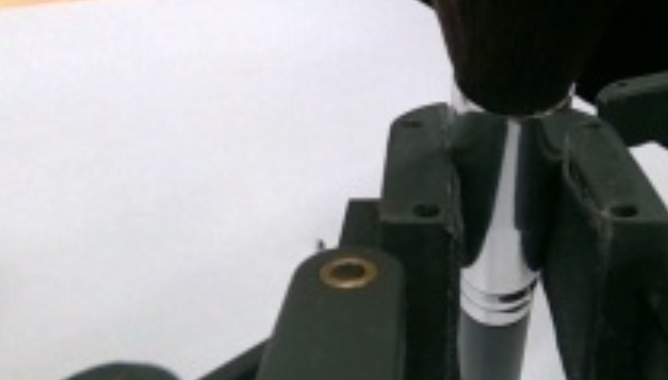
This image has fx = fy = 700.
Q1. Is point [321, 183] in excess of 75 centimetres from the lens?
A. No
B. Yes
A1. A

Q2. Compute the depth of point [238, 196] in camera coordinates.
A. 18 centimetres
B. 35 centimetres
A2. B

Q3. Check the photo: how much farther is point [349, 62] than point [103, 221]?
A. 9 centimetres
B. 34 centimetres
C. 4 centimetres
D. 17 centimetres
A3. D

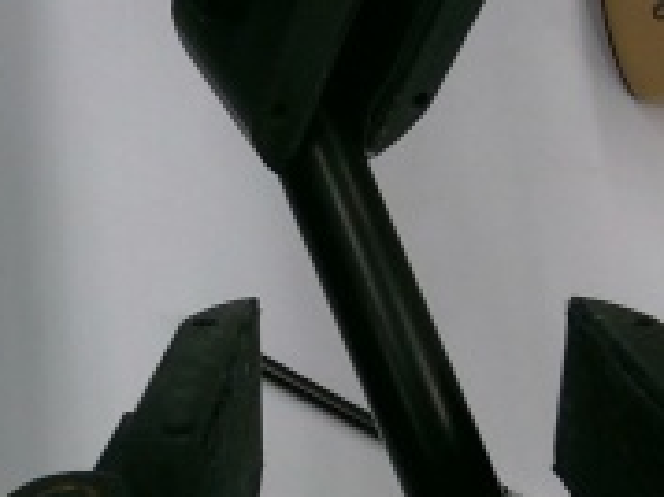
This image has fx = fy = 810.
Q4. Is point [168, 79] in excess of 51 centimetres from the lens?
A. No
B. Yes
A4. A

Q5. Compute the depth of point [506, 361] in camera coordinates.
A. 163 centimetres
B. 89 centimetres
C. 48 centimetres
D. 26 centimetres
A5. D

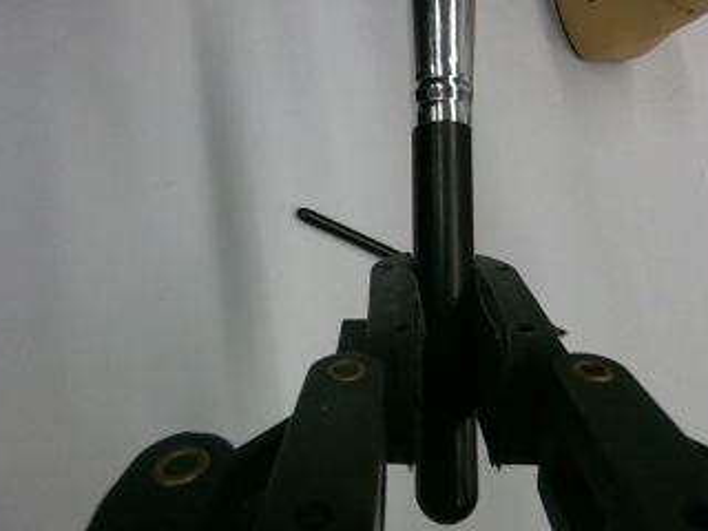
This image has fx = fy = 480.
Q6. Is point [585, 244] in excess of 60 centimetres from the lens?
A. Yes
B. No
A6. B

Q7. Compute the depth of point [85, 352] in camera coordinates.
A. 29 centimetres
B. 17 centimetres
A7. B

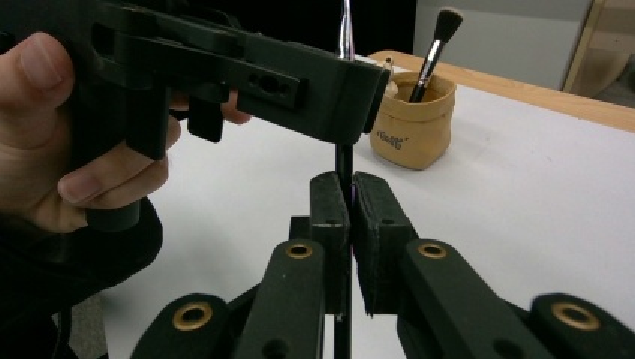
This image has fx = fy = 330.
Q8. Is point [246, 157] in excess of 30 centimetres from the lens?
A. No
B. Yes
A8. B

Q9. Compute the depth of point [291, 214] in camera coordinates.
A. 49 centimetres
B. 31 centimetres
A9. B

